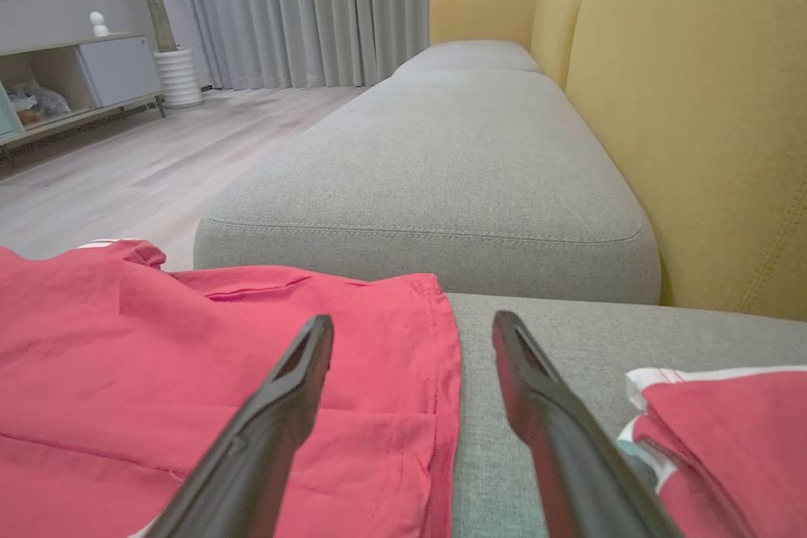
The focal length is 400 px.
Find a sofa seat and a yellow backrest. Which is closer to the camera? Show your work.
Sofa seat: pixel (451, 180), depth ≈ 45.8 cm
Yellow backrest: pixel (745, 91), depth ≈ 32.7 cm
Comparison: 32.7 < 45.8
Answer: yellow backrest
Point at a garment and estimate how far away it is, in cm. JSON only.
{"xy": [68, 395], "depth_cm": 18.4}
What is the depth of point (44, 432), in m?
0.16
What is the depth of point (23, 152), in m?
2.04
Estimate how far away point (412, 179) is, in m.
0.47
